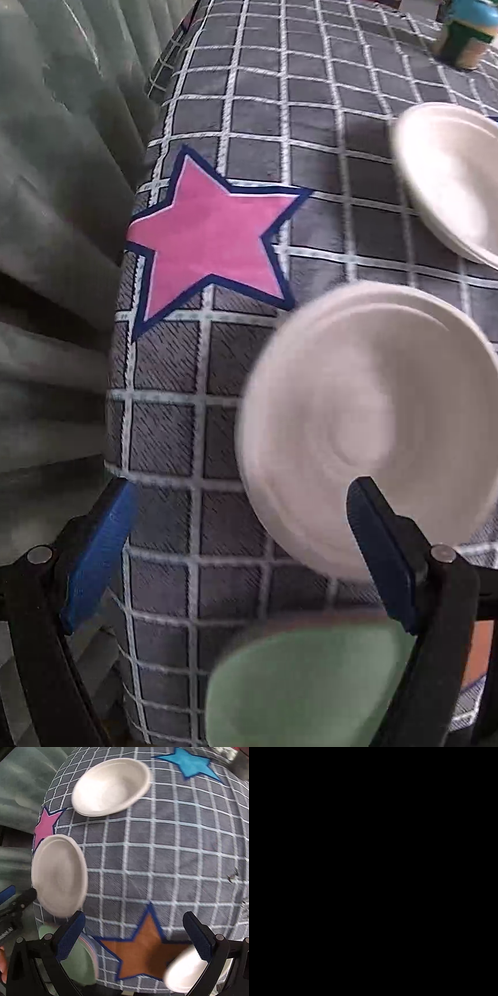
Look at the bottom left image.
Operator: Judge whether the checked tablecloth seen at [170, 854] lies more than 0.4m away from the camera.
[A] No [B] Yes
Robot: [A]
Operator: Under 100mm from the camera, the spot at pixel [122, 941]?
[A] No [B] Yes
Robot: [A]
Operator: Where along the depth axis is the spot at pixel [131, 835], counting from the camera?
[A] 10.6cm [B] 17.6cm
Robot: [B]
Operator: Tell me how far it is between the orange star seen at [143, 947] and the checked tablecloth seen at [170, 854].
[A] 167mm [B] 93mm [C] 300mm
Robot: [A]
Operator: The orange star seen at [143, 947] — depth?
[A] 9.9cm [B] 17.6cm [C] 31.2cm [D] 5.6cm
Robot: [B]
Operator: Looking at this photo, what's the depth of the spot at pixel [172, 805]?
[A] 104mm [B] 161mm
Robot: [B]
